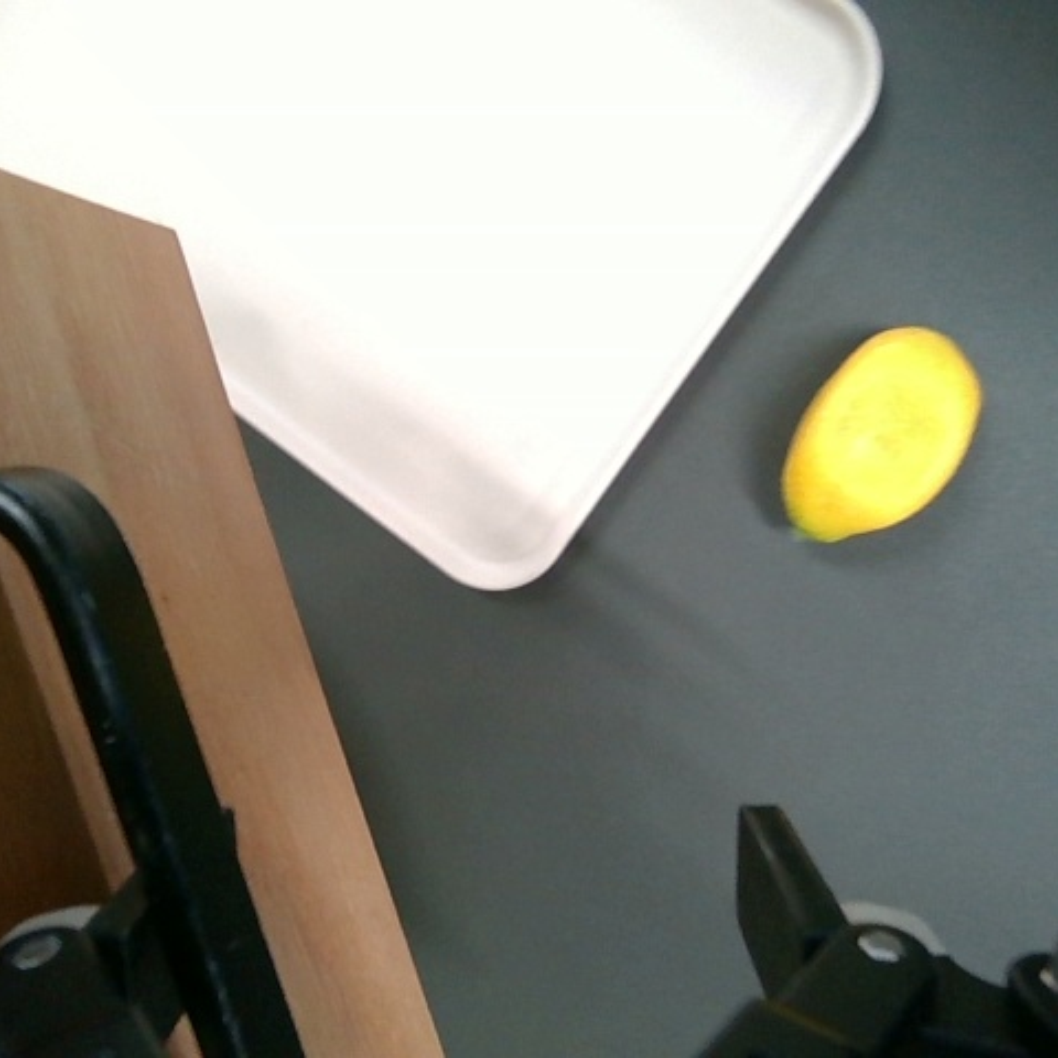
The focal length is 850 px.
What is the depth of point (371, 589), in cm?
39.8
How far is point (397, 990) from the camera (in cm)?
21.1
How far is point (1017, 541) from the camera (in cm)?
33.6
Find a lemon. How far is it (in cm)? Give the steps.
Pixel: (880, 433)
Opposite edges: (806, 539), (954, 341)
Size in the image = √((954 - 806)² + (539 - 341)²) = 247 px
Actual size ≈ 8.8 cm
Distance from the camera = focal length × actual size / size in the image = 850 × 8.8 / 247 = 30.3 cm
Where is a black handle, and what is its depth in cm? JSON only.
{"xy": [102, 664], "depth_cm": 11.0}
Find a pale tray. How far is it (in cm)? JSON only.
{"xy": [413, 219], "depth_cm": 36.3}
